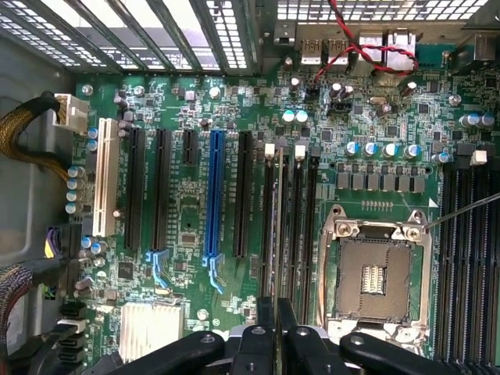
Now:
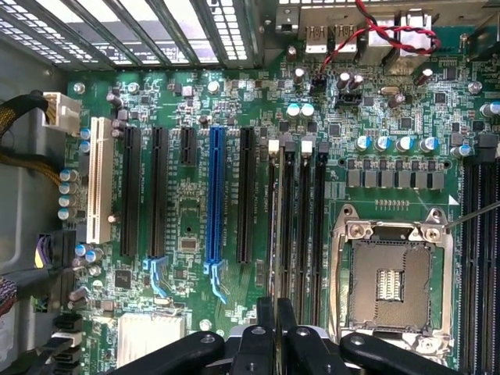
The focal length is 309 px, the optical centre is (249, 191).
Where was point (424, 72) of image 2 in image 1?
[409, 84]
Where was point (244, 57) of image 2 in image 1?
[244, 66]
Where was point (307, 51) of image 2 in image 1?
[302, 62]
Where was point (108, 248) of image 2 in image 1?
[113, 241]
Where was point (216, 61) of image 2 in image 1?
[218, 68]
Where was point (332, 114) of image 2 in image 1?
[324, 121]
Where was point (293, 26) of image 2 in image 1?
[290, 40]
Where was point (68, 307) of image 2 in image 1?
[74, 295]
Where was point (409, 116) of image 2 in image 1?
[395, 125]
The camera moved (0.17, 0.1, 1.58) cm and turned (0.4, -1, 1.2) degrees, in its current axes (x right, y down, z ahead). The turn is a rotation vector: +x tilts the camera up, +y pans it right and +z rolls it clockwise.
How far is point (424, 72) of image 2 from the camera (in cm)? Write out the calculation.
Match in image 1: (409, 84)
Lens distortion: small
With the camera's turn undone = (409, 84) rotated by (-0.4, 1, -1.2) degrees = (413, 82)
Shift in x = 413 - 424 = -11 px
Pixels from centre = 413 - 249 = 164 px
Depth = (focal length * move right - pixels from centre * move ahead) / shift = (309 * 0.17 - 164 * 1.58) / (-11) = (52.53 - 259.12) / (-11) = -206.59 / (-11) = 18.8 cm
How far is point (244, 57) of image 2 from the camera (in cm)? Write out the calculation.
Match in image 1: (244, 66)
Lens distortion: small
With the camera's turn undone = (244, 66) rotated by (-0.4, 1, -1.2) degrees = (247, 69)
Shift in y = 69 - 57 = 12 px
Pixels from centre = 69 - 191 = -122 px
Depth = (focal length * move down - pixels from centre * move ahead) / shift = (309 * 0.1 - (-122) * 1.58) / 12 = (30.9 - (-192.76)) / 12 = 223.66 / 12 = 18.6 cm
